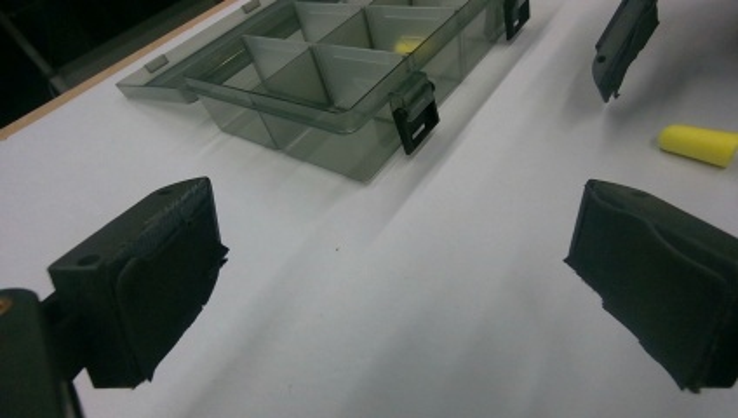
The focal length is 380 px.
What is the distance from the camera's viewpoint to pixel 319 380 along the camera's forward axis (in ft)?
0.41

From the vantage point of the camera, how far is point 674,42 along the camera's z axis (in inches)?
8.05

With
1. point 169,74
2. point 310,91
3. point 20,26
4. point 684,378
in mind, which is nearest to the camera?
point 684,378

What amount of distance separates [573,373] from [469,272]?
0.04 m

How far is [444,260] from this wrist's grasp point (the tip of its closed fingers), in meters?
0.04

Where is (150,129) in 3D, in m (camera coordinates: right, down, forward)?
(-0.157, -0.057, 0.272)

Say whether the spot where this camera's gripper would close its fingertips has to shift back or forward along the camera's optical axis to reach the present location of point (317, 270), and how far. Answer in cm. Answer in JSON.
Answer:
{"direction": "forward", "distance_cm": 4.4}

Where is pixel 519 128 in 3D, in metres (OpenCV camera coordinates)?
(0.076, -0.040, 0.187)

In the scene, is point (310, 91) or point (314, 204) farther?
point (310, 91)

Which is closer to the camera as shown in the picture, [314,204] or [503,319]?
[503,319]

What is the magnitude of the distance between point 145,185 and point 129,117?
0.337ft

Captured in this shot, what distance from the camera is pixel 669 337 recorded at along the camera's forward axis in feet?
0.21

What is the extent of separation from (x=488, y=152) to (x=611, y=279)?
0.11 meters

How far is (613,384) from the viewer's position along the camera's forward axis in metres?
0.11

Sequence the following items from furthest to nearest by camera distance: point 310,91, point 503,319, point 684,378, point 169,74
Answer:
point 169,74
point 310,91
point 503,319
point 684,378

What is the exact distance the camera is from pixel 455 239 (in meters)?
0.15

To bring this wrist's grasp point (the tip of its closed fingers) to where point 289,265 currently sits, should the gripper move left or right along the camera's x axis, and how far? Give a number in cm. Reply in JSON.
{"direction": "left", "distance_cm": 4.4}

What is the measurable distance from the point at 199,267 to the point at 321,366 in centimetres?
6.5

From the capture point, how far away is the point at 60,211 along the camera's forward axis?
0.23 metres

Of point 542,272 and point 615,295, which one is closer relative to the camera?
point 615,295

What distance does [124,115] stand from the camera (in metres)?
0.30

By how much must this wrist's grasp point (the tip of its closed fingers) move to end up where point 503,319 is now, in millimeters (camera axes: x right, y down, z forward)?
(35, 31, 13)

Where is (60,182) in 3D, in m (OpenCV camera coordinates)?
(-0.205, -0.018, 0.250)

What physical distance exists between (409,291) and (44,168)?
0.935ft

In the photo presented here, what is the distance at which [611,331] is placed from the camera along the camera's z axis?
0.12 m

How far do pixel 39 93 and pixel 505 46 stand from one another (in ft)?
5.61

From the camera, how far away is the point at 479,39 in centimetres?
22.0
